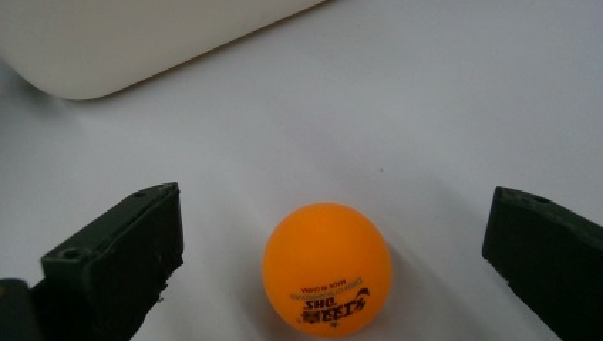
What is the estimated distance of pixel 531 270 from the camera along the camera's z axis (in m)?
0.077

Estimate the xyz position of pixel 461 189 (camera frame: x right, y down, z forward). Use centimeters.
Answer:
(7.0, 0.9, 13.5)

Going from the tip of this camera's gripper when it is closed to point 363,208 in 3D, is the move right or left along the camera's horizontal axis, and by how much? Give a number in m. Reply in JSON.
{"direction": "right", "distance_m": 0.018}

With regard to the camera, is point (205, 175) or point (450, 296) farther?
point (205, 175)

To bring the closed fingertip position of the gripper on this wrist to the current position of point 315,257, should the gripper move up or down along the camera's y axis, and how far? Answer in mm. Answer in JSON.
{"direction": "down", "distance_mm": 17}

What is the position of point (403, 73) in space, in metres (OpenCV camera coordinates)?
(0.061, -0.058, 0.184)

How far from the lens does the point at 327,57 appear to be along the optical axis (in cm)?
19.7

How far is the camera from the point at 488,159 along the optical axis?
0.471ft

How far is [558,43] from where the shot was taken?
0.194 meters

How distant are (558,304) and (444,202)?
6.4 cm

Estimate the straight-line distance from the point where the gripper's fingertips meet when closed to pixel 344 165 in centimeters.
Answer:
3.7

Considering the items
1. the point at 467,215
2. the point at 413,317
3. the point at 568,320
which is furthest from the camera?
the point at 467,215

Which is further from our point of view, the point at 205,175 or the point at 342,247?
the point at 205,175

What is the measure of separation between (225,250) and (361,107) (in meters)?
0.102

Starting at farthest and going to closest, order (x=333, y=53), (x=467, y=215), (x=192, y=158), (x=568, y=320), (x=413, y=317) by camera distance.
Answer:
(x=333, y=53)
(x=192, y=158)
(x=467, y=215)
(x=413, y=317)
(x=568, y=320)

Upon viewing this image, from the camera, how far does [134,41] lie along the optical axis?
0.161 m

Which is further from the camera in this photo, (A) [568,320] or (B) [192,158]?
(B) [192,158]

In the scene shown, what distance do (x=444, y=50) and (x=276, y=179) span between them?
140mm

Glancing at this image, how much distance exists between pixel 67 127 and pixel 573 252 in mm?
219

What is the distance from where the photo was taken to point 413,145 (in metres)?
0.151

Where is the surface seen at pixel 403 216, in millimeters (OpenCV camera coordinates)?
(43, 19, 129)

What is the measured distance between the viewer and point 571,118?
156 mm

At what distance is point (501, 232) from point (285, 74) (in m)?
0.144

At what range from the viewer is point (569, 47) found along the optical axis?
19.1cm

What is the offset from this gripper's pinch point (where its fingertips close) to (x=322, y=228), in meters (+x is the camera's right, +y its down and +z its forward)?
(-0.003, 0.010, -0.024)

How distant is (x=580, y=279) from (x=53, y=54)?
0.211 meters

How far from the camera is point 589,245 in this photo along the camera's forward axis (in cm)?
6.3
